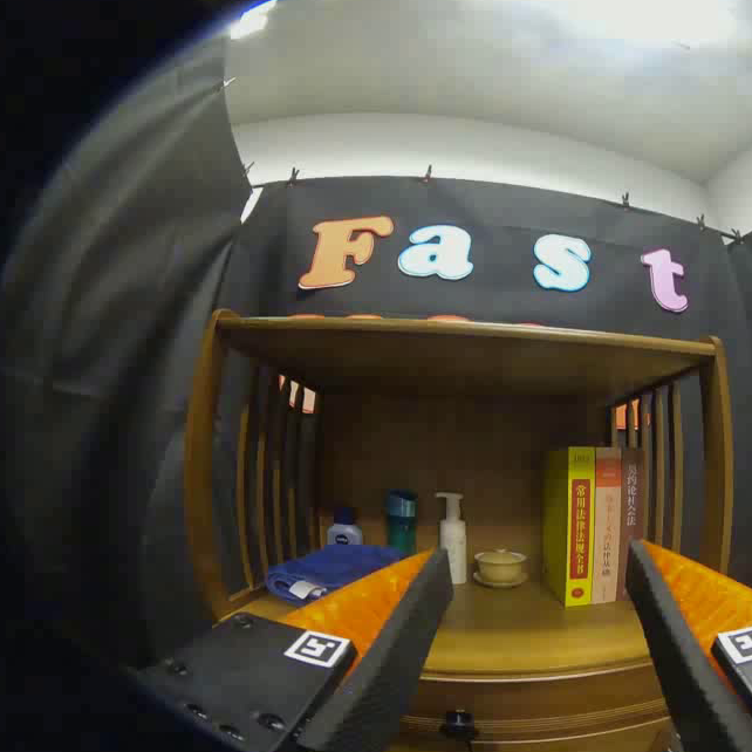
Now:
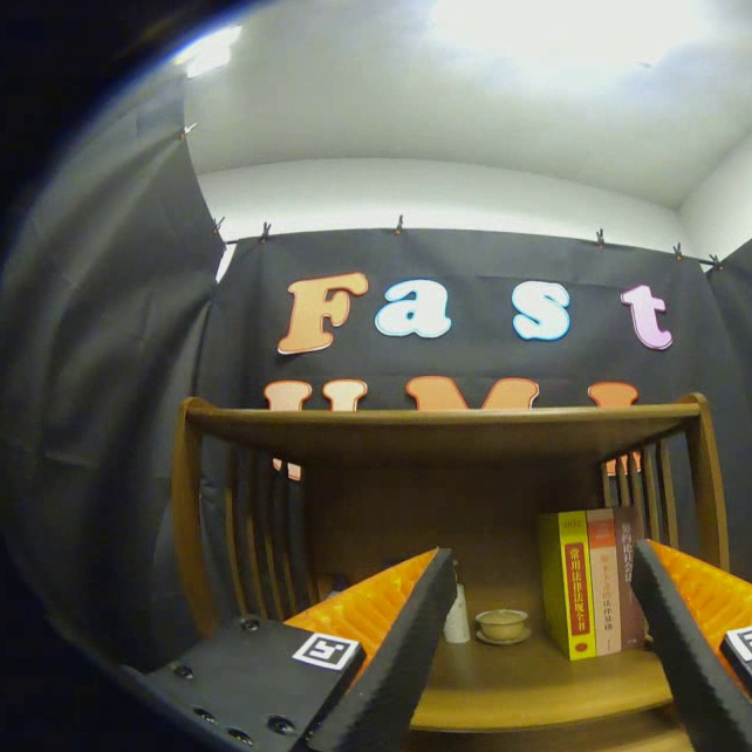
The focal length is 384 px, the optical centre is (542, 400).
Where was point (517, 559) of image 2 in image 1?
[520, 499]
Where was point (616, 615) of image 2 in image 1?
[614, 561]
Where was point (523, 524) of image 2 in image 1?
[530, 462]
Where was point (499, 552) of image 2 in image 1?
[503, 492]
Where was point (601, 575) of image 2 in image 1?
[604, 516]
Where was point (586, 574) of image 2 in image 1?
[590, 513]
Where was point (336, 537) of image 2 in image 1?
[343, 469]
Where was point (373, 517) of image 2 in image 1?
[382, 450]
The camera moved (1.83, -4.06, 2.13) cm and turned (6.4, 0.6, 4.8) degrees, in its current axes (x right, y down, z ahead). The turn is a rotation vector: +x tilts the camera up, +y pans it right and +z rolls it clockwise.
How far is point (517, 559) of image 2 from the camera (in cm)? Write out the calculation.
In image 1: (520, 499)
Lens distortion: too large to triangulate
Depth by eye ≈ 67.2 cm
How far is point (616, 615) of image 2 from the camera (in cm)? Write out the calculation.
In image 1: (614, 561)
Lens distortion: too large to triangulate
Depth by eye ≈ 48.3 cm
